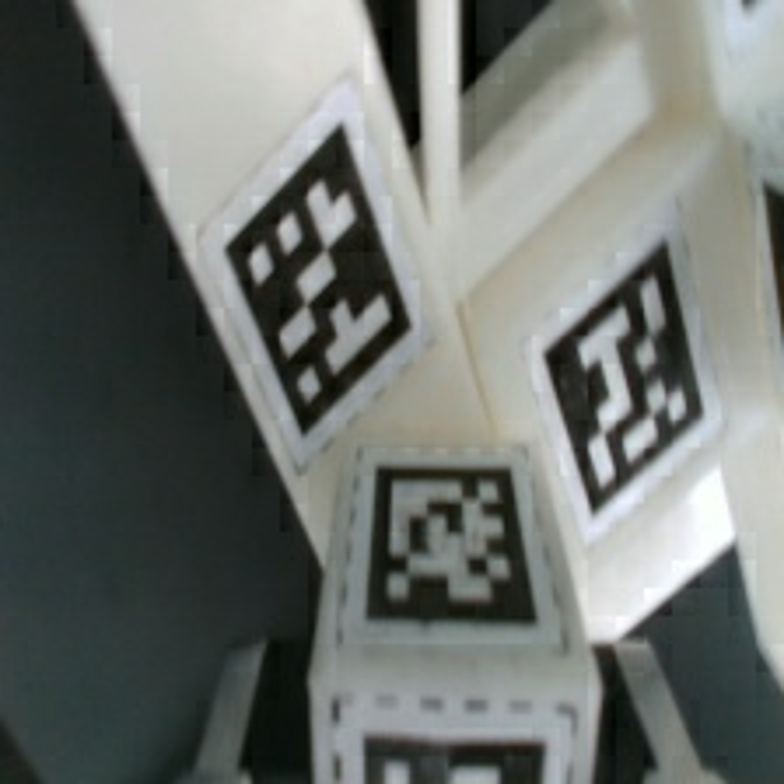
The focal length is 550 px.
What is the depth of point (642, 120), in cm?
8.3
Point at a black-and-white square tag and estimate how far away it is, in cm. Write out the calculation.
Pixel: (313, 264)
Endpoints: (232, 312), (400, 244)
Span in the image = sqrt((400 - 232)^2 + (312 - 244)^2) = 181 px
Actual span: about 2.5 cm
Depth = focal length * actual span / span in the image = 550 * 2.5 / 181 = 7.6 cm
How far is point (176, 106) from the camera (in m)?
0.073
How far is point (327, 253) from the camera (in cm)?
7.8
